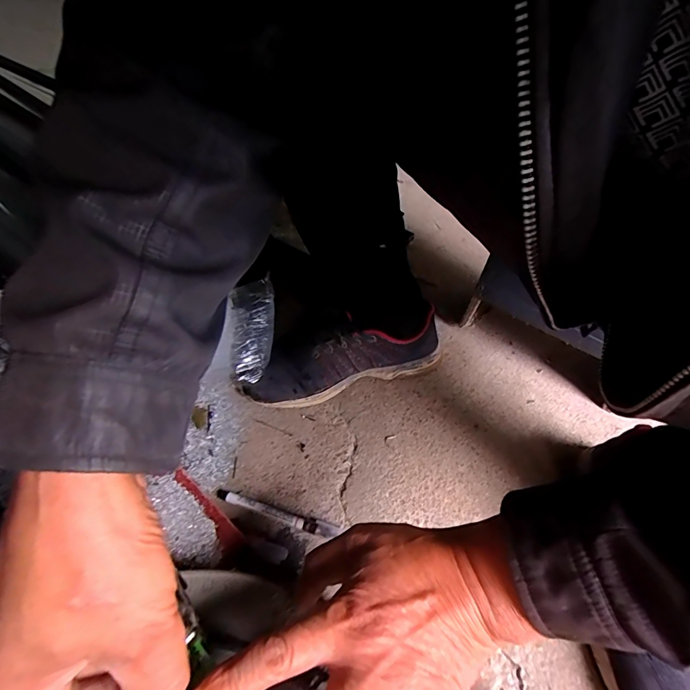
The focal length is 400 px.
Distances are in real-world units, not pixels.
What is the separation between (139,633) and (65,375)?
112 mm

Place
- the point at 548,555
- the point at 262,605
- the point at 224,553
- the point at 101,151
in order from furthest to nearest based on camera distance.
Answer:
the point at 224,553 > the point at 262,605 > the point at 548,555 > the point at 101,151

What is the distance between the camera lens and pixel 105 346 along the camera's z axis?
0.546 ft

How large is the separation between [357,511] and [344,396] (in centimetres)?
15.7

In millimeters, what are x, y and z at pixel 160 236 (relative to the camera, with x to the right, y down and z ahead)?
(-86, -51, 185)

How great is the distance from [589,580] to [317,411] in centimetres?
36.4

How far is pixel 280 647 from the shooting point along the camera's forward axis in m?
0.216

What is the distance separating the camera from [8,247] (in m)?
0.593

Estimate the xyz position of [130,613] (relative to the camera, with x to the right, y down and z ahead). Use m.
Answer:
(-0.088, 0.110, 0.164)

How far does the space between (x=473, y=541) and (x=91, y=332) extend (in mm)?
241

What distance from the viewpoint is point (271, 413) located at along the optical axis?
20.36 inches

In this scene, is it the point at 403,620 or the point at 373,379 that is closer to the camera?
the point at 403,620

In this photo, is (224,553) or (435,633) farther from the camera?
(224,553)

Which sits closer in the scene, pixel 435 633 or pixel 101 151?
pixel 101 151

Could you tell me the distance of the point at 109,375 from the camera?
0.543 ft

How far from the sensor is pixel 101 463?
0.522 ft

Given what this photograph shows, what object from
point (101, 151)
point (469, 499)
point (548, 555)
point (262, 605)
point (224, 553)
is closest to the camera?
point (101, 151)

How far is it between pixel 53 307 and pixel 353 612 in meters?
0.220

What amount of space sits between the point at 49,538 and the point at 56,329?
0.267 ft

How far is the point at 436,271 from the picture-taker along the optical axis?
79.9 centimetres

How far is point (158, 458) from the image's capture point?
0.591 ft

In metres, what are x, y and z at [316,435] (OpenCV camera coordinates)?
(-0.035, 0.114, 0.499)

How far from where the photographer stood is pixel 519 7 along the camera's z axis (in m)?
0.104
